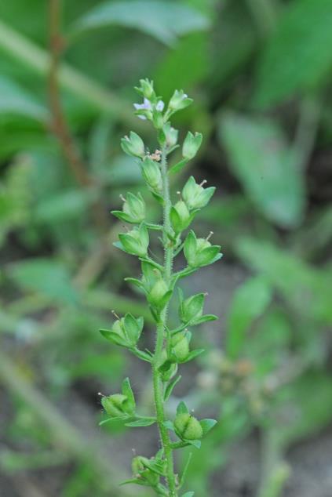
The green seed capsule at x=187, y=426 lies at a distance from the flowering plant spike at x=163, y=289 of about 1.7 cm.
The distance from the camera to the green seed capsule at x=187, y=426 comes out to 14.9 cm.
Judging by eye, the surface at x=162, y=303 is 14.8 cm from the camera.
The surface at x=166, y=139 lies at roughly 15.6 cm from the camera.
